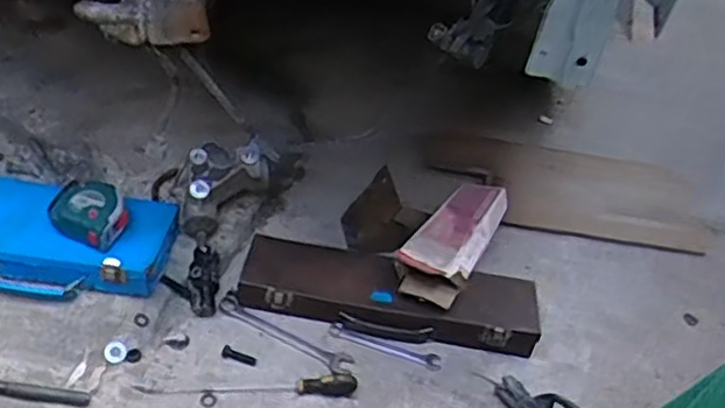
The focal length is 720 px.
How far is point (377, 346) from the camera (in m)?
0.964
